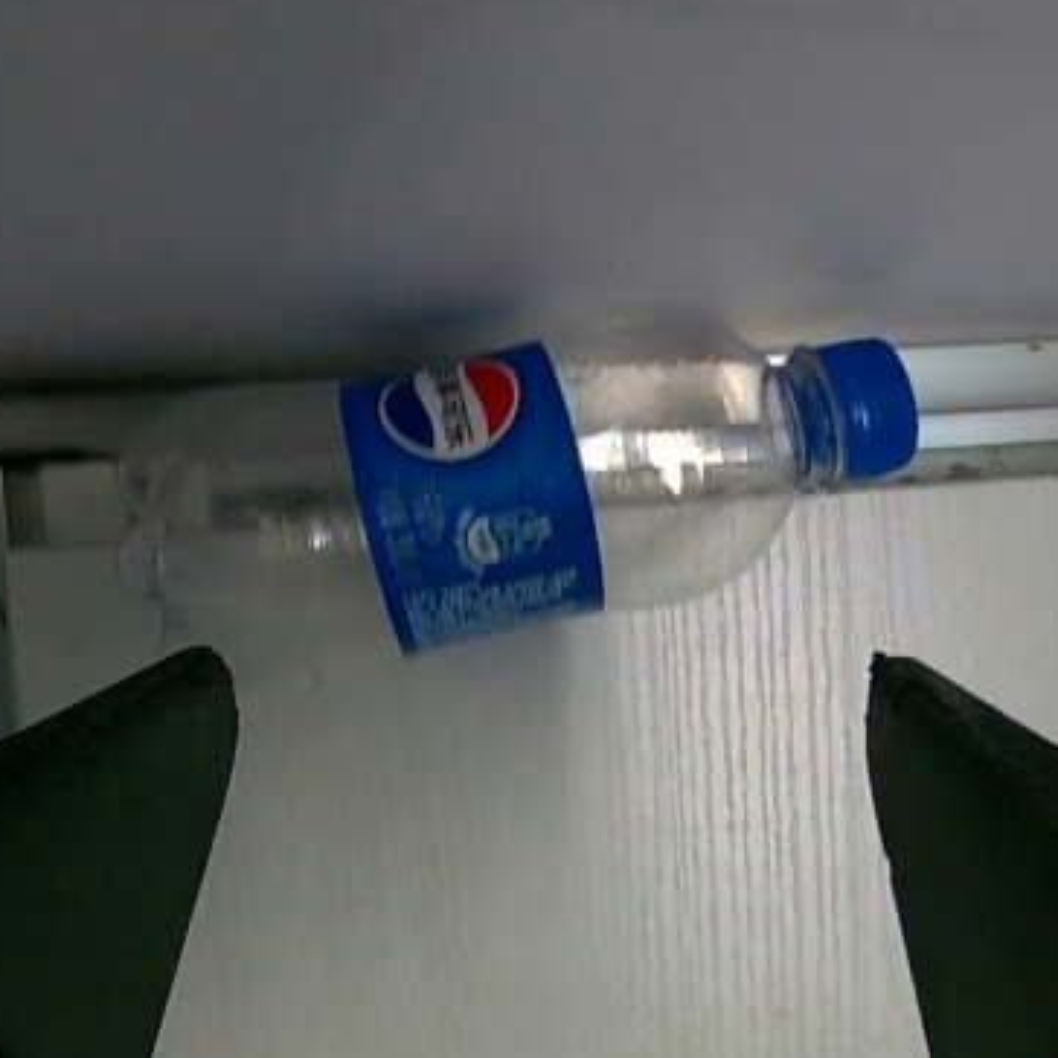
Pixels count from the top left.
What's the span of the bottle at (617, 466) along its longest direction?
6.7 inches.

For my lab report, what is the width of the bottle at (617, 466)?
2.0 inches.

